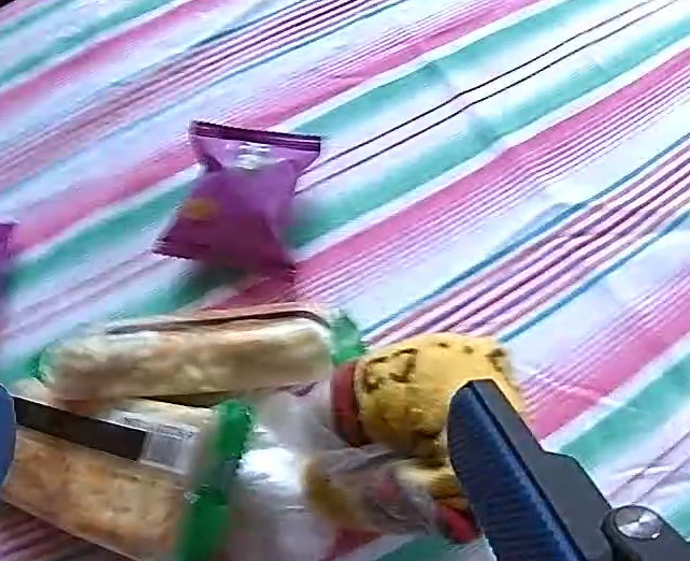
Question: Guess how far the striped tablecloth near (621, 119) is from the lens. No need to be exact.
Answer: Depth: 292 mm.

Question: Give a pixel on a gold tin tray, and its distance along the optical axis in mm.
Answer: I can't spot any gold tin tray.

